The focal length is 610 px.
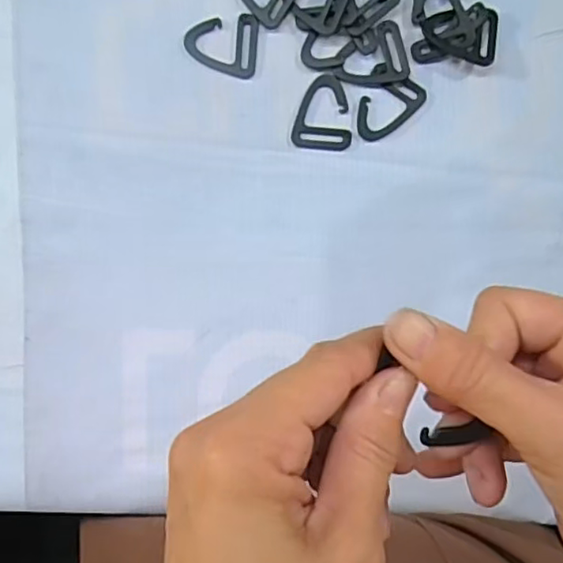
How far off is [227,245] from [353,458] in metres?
0.230

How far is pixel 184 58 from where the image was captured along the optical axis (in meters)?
0.374

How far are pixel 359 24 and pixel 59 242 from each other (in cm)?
22.9

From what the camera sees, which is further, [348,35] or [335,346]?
[348,35]

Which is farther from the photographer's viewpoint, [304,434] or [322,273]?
[322,273]

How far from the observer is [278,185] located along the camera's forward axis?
38.2 centimetres

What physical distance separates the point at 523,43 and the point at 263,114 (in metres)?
0.162

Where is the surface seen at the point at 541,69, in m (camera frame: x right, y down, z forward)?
(0.156, -0.128, 0.372)

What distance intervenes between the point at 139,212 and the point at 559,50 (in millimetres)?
274

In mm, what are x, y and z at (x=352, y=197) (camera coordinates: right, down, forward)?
(44, -53, 381)

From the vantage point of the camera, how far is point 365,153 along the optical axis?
0.380 m

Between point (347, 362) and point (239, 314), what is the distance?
0.209m

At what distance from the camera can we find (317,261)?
383 mm

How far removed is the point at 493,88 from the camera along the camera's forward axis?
374mm

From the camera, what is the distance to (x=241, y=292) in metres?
0.387

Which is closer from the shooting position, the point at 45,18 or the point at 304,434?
the point at 304,434

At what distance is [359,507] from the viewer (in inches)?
6.66

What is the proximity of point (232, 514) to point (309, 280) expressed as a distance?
0.770 feet

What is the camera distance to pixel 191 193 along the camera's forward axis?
385 mm

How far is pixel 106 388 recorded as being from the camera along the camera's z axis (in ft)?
1.304

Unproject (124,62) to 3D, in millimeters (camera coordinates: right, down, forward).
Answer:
(-96, -134, 376)
